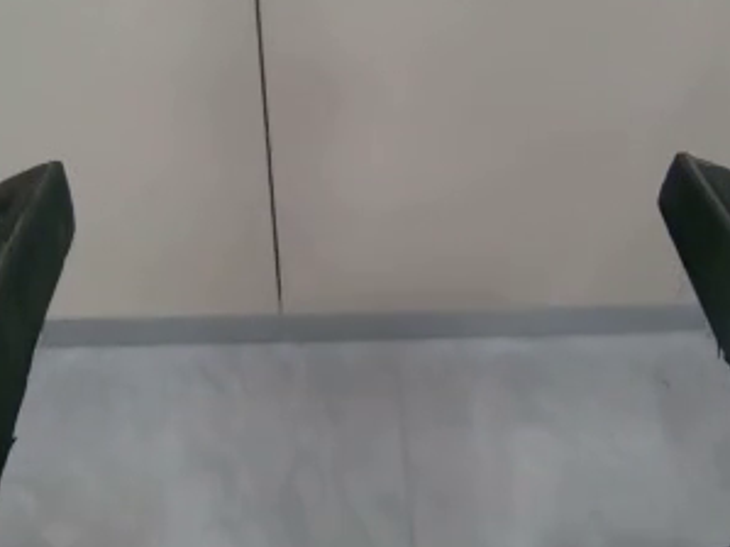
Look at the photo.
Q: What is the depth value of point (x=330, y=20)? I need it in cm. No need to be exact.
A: roughly 57 cm
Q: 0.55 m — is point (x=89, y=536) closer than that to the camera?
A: no
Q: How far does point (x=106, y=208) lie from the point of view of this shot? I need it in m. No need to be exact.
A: roughly 0.68 m
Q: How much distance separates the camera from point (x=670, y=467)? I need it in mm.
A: roughly 822 mm
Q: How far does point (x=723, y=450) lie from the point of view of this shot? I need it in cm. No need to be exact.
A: roughly 84 cm
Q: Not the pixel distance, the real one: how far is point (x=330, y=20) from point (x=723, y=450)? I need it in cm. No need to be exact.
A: roughly 59 cm
